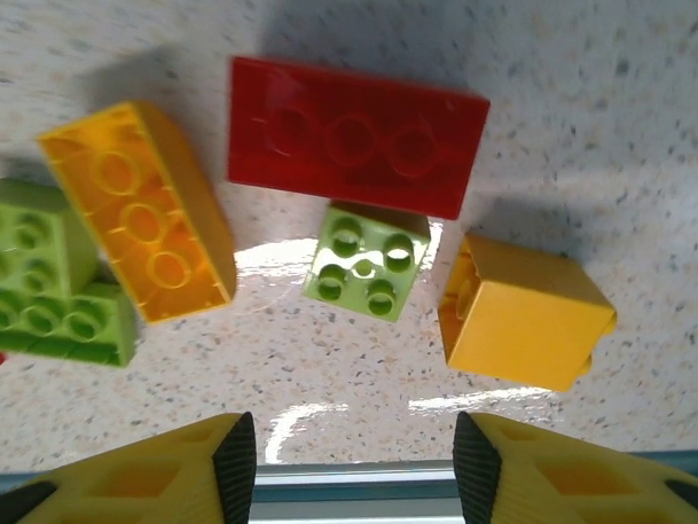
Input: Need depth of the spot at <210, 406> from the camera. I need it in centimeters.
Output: Around 19.3 cm
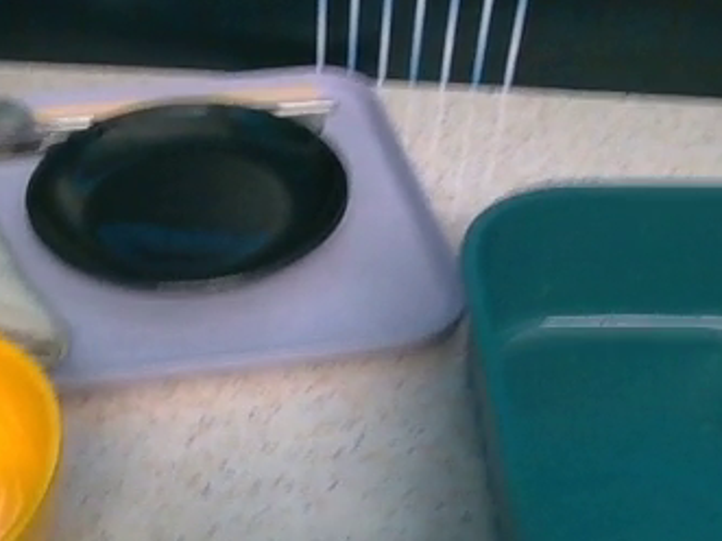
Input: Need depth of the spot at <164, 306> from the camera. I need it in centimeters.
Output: Around 35.5 cm
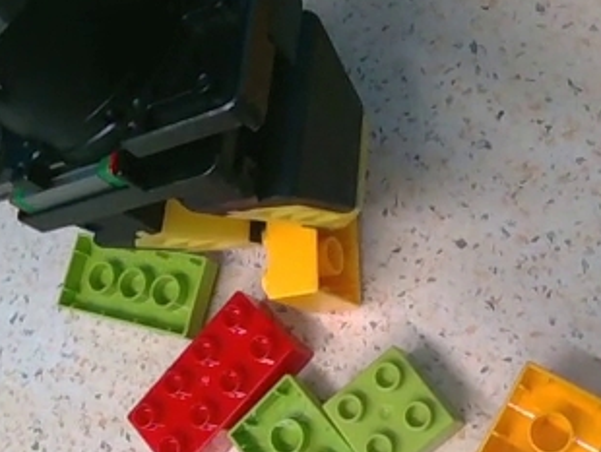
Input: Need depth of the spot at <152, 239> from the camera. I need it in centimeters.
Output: Around 23.2 cm
